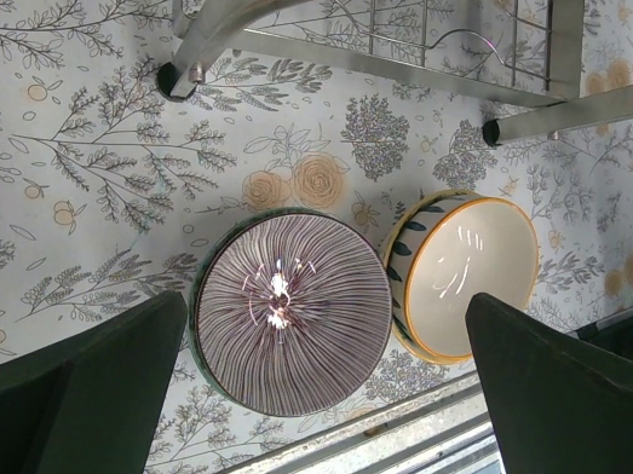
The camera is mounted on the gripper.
The additional distance from the camera to the point at (111,415), beyond the point at (615,412), is 3.2 centimetres.
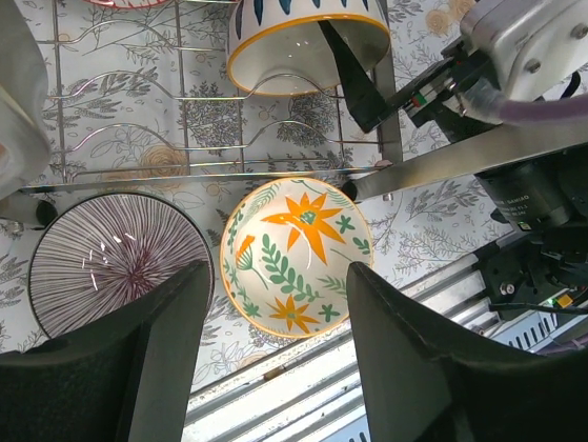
The additional distance from the camera to the point at (297,384), beyond the point at (73,300), is 8.6 centimetres.
